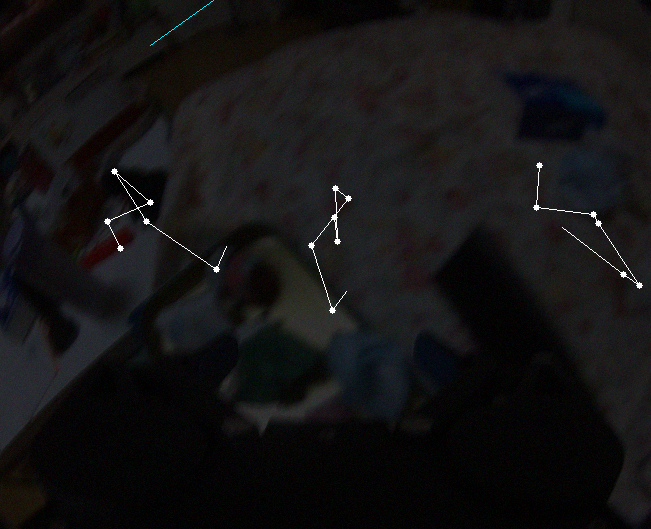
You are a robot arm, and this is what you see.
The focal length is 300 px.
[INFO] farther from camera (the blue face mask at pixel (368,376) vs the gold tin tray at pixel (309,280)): The gold tin tray
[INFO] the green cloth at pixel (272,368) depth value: 23.3 cm
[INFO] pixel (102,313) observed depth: 33.7 cm
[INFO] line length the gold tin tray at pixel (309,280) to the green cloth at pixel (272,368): 11.2 cm
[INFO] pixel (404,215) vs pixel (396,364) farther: Pixel (404,215)
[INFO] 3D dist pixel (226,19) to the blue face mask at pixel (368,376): 268.9 cm
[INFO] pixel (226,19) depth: 173.4 cm
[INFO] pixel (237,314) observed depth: 31.4 cm
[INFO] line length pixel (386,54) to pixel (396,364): 45.7 cm
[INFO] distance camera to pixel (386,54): 40.0 cm
